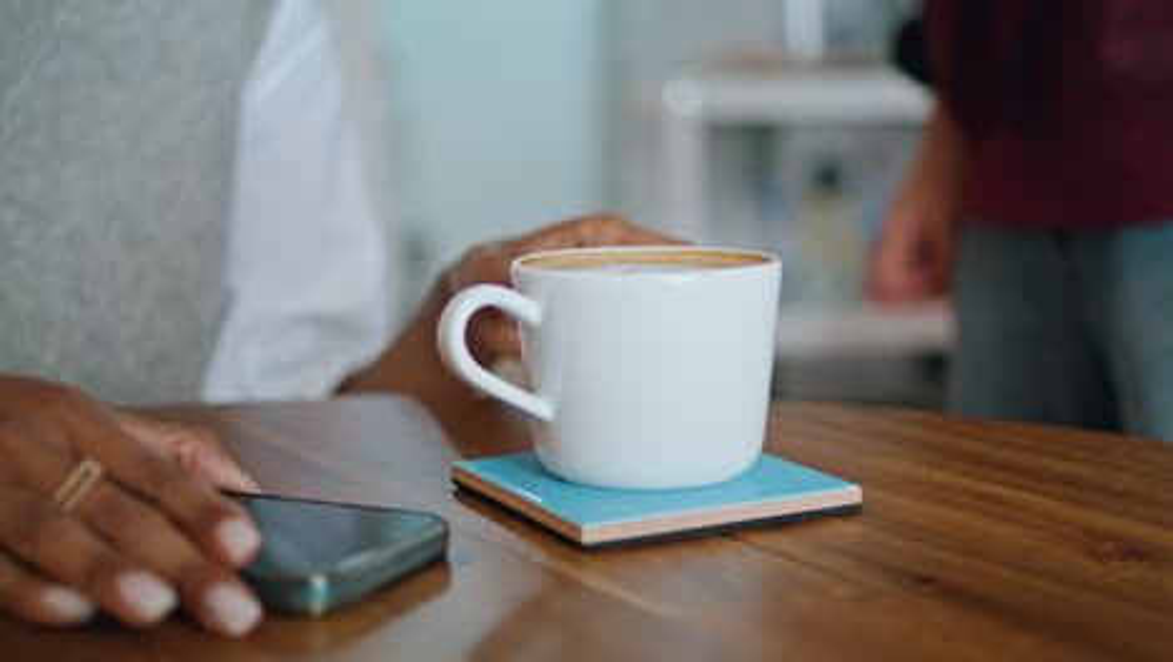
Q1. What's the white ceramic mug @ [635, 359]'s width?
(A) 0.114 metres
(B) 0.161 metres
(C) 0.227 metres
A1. (A)

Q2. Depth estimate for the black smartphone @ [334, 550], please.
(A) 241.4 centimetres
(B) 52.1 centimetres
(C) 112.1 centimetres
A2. (B)

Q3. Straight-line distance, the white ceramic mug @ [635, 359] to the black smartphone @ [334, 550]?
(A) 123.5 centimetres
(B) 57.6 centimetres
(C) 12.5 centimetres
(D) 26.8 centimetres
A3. (C)

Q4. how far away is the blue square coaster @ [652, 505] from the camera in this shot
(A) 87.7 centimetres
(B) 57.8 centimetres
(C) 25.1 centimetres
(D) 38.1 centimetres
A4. (B)

